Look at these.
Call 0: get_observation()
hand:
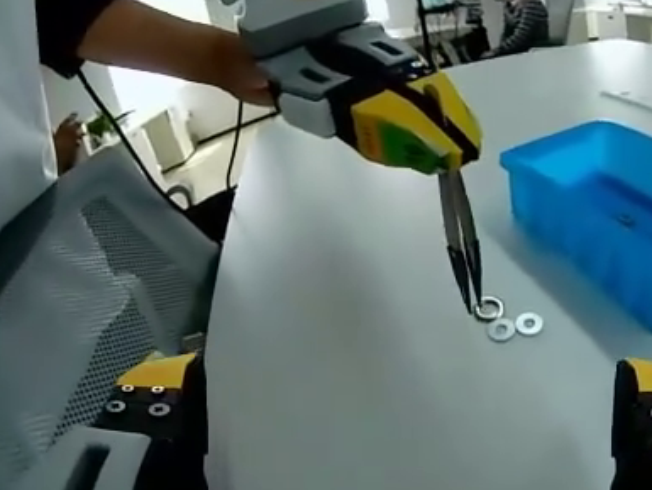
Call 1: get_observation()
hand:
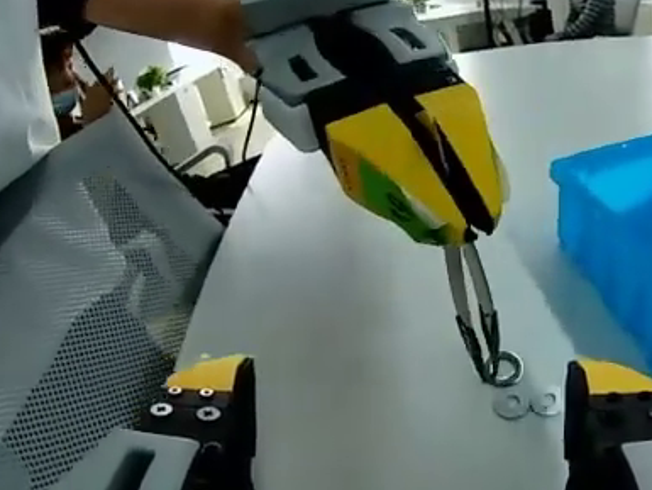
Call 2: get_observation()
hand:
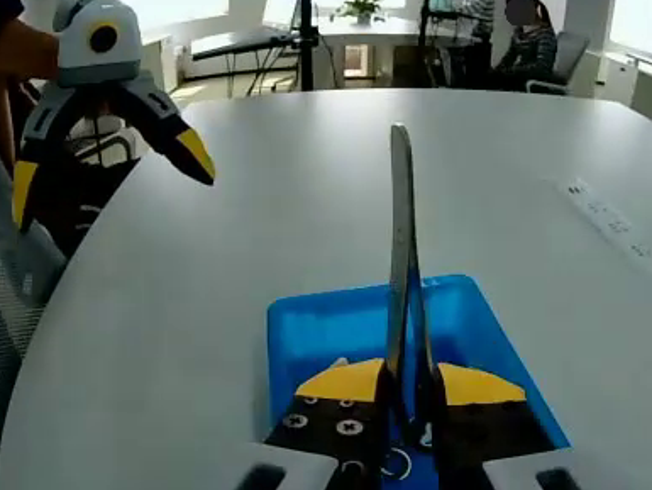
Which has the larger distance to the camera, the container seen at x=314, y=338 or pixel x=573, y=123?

pixel x=573, y=123

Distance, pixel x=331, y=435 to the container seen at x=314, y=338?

roughly 0.142 m

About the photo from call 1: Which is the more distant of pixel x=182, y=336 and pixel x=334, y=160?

pixel x=182, y=336

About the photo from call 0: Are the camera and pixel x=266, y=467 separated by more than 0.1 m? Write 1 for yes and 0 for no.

1

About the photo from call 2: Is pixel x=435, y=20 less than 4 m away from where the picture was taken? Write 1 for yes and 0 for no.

1

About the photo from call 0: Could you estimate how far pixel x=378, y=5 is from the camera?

roughly 3.635 m

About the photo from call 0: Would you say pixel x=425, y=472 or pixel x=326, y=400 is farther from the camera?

pixel x=326, y=400

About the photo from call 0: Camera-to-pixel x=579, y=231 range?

roughly 0.170 m

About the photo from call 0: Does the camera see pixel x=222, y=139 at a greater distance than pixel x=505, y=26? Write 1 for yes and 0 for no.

1

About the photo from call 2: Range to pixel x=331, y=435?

roughly 0.073 m

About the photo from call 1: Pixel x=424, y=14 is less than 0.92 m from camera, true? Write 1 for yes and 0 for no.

0

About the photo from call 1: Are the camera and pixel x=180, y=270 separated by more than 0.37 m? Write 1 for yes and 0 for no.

0

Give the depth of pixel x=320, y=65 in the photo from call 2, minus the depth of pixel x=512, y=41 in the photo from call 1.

0.573 m

